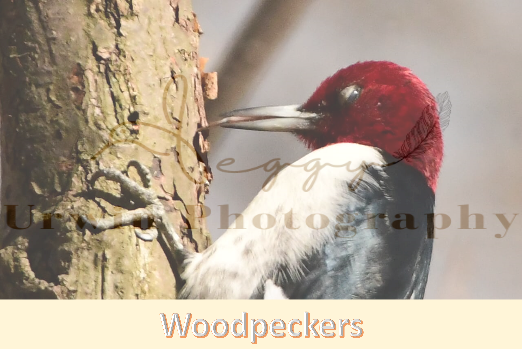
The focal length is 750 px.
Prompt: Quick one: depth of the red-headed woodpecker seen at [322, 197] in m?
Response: 0.197

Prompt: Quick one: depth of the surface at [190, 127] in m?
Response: 0.201

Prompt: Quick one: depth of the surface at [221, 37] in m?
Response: 0.211

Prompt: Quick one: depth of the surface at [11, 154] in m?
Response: 0.190

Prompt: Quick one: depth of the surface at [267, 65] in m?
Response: 0.211

